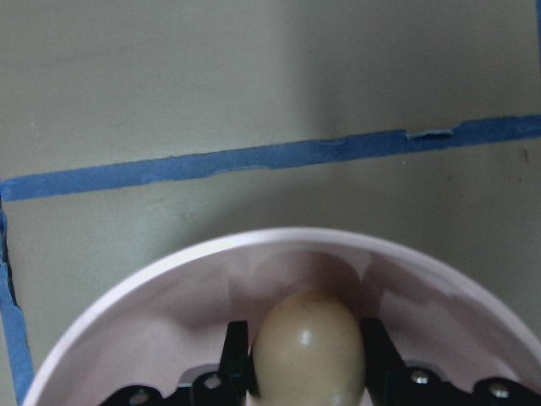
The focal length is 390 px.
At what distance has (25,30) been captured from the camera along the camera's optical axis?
0.518 ft

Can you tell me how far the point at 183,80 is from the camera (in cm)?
15.9

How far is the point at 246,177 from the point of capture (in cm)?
16.2

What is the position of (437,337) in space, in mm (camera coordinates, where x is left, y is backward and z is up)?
(-67, -159, -54)

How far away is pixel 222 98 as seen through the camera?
6.27 inches

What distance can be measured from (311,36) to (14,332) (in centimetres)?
17.7

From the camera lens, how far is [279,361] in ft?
0.430

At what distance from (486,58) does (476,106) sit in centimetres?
1.9

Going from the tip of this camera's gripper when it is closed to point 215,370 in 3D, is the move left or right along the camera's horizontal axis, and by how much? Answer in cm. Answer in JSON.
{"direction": "left", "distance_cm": 3.0}

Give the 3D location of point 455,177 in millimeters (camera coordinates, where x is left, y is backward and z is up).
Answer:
(-75, -161, 11)

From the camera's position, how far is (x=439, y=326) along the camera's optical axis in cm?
16.0

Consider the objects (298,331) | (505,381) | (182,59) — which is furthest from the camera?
(182,59)

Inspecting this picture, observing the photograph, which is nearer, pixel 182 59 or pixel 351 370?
pixel 351 370

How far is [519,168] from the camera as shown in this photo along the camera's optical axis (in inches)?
6.30

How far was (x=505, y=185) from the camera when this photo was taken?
6.33 inches

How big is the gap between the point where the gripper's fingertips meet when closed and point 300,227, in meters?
0.048

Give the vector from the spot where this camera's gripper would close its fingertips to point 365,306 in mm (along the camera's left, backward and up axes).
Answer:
(-26, -1, 15)

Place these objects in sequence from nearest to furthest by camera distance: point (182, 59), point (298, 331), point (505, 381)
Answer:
point (505, 381)
point (298, 331)
point (182, 59)

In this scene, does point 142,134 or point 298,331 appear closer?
point 298,331

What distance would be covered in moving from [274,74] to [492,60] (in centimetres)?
8.8

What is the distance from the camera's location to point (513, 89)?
157 mm

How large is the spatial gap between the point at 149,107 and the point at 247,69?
0.043 metres

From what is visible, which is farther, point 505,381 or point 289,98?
point 289,98

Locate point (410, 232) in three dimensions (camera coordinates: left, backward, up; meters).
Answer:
(-0.057, -0.163, -0.011)

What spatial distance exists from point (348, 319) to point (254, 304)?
0.040 m

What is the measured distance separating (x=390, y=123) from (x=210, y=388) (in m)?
0.118
